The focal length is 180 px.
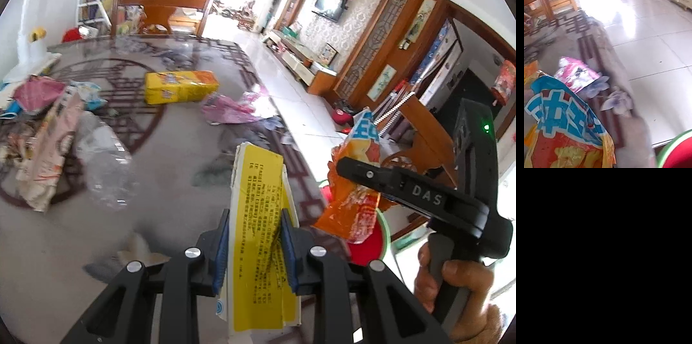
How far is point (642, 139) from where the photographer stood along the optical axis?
0.234 m

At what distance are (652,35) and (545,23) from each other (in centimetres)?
148.8

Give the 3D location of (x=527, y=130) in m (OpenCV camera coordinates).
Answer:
(-0.048, 0.027, 0.096)

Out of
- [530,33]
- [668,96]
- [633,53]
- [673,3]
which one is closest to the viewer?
[530,33]

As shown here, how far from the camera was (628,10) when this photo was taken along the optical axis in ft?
8.723

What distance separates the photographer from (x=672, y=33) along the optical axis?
1.908 m

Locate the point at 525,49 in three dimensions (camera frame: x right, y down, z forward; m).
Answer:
(-0.271, -0.129, 0.554)

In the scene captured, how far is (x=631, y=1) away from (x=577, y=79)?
10.165ft

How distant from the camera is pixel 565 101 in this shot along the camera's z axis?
94 mm

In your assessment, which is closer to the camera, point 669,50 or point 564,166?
point 564,166

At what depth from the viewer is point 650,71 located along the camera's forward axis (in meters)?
1.490

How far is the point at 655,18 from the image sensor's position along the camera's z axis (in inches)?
89.55

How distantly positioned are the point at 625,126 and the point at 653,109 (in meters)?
1.002

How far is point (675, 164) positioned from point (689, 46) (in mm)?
1632

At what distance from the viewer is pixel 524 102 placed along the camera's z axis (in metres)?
0.098

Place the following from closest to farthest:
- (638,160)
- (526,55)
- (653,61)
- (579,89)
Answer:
(638,160), (579,89), (526,55), (653,61)

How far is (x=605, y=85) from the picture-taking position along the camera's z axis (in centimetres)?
31.7

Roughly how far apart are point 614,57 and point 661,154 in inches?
8.99

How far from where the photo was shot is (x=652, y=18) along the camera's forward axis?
229.2cm

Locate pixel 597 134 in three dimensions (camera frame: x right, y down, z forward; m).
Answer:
(-0.006, 0.029, 0.098)

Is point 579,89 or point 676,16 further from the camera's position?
point 676,16

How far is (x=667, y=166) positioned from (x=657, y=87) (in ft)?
3.607
